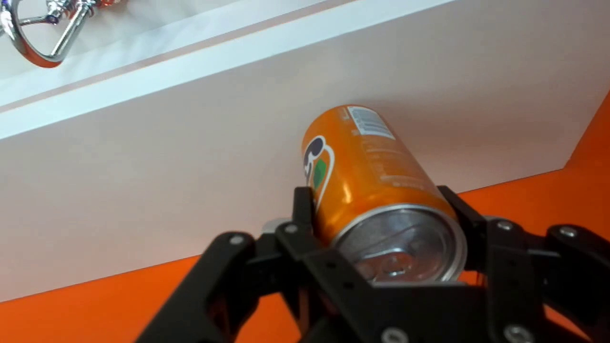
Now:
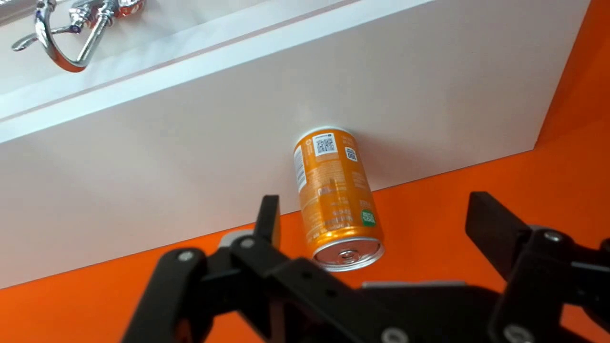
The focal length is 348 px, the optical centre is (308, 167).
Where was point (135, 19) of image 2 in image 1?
[120, 10]
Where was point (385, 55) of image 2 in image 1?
[411, 62]
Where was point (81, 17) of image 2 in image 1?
[59, 6]
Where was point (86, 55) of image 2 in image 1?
[62, 49]
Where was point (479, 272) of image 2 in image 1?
hidden
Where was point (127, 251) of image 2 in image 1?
[102, 274]
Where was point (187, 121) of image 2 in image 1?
[165, 137]
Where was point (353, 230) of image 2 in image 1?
moved
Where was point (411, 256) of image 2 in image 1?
hidden
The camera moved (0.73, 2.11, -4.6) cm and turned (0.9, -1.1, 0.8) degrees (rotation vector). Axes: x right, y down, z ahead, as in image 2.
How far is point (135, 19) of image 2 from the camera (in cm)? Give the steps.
Match in image 1: (120, 10)
Lens distortion: small
Corrected for the turn = (120, 10) rotated by (-0.9, 1.1, -0.8) degrees = (128, 21)
Shift in x = 128 − 135 = -7 px, too small to triangulate
Depth ≈ 70.0 cm
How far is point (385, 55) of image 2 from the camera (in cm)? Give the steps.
Match in image 1: (411, 62)
Lens distortion: small
Corrected for the turn = (411, 62) rotated by (-0.9, 1.1, -0.8) degrees = (416, 66)
Shift in x = 416 − 385 = 31 px
Pixels from centre = 416 − 308 = 108 px
Depth = (focal length × move right − pixels from centre × move ahead) ÷ shift = (348 × 0.73 − 108 × (-4.6)) ÷ 31 = (254.04 − (-496.8)) ÷ 31 = 750.84 ÷ 31 = 24.2 cm
